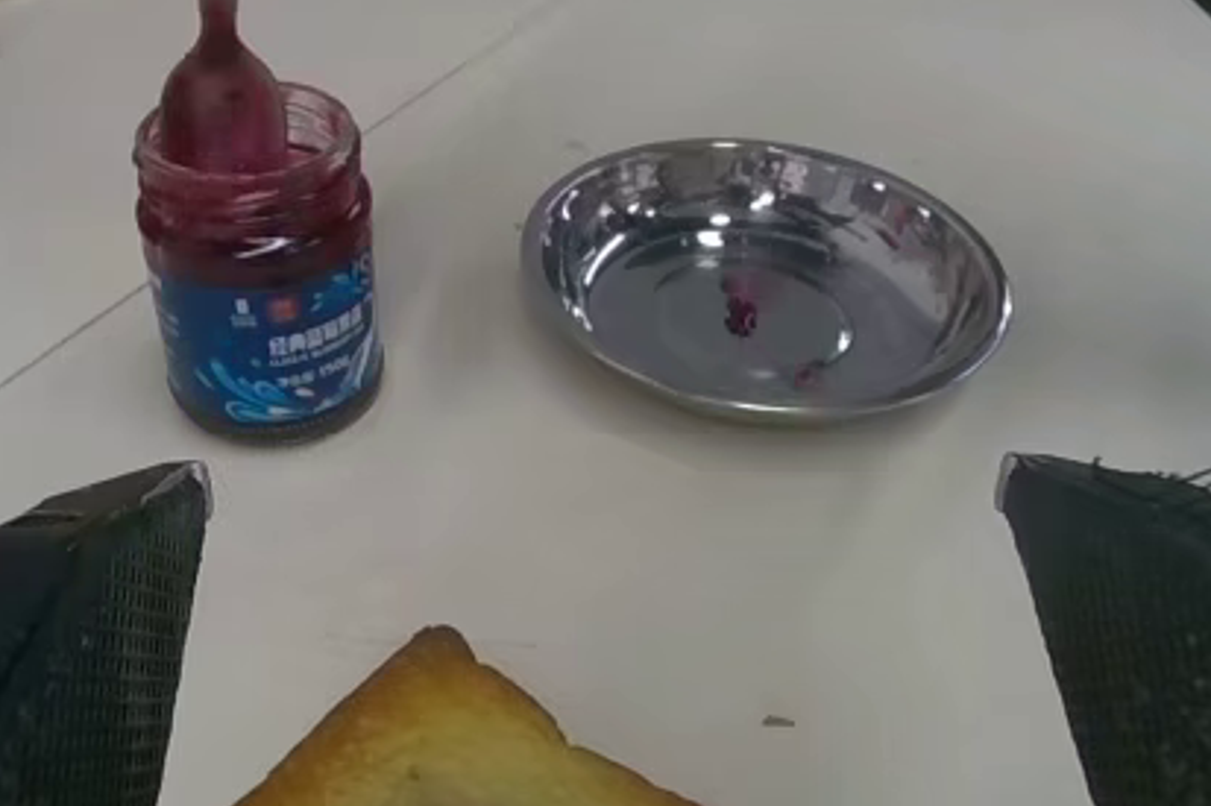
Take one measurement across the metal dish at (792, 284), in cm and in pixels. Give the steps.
Real size ≈ 13.9 cm
Opposite edges: (523, 257), (1011, 306)
Apparent size = √((1011 − 523)² + (306 − 257)²) = 490 px
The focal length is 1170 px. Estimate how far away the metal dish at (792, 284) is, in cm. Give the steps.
Depth = focal length × real size ÷ apparent size = 1170 × 13.9 ÷ 490 = 33.2 cm
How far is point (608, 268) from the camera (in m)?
0.369
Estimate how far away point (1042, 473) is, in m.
0.097
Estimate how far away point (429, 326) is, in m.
0.353
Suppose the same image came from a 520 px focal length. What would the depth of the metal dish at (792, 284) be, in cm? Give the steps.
Depth = focal length × real size ÷ apparent size = 520 × 13.9 ÷ 490 = 14.8 cm
